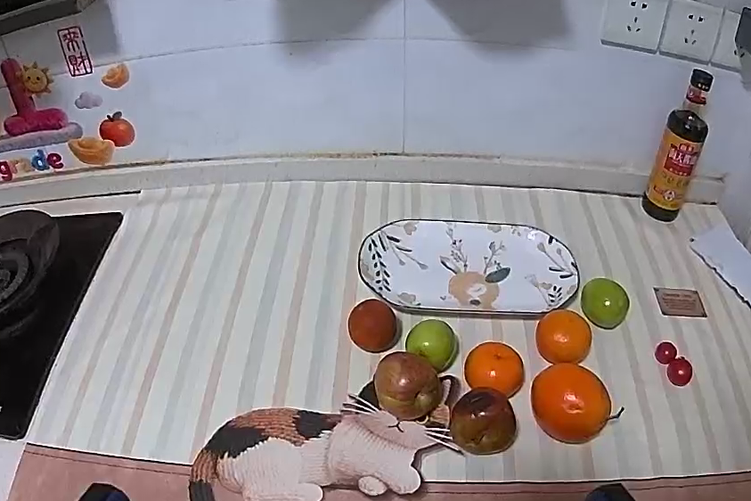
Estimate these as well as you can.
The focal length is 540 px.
Can u tell how long the oval patterned plate at (427, 266) is
Give it in cm.
=> 27.4 centimetres
depth of the small brown card at (679, 303)
Give it in cm.
=> 62.2 centimetres
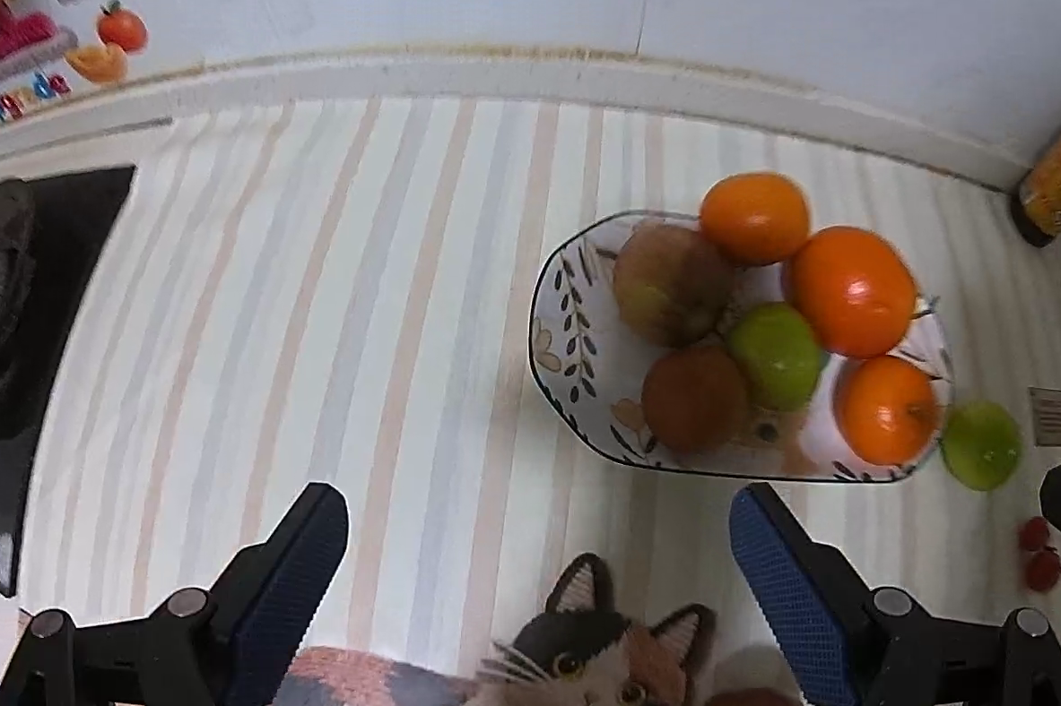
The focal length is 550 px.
depth of the green apple at (773, 344)
Give it in cm.
=> 25.8 centimetres
